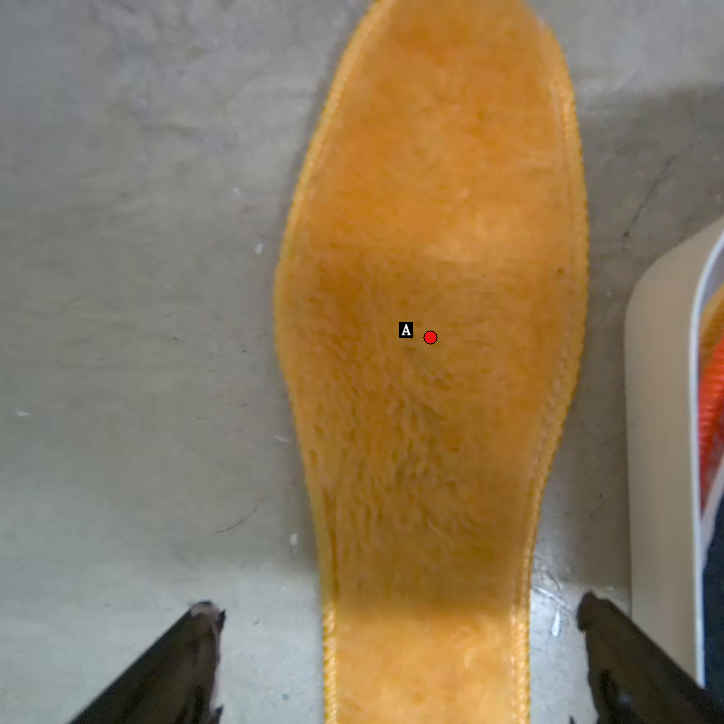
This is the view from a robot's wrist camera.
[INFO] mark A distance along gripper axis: 1.7 in
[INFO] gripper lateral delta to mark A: 0.2 in right
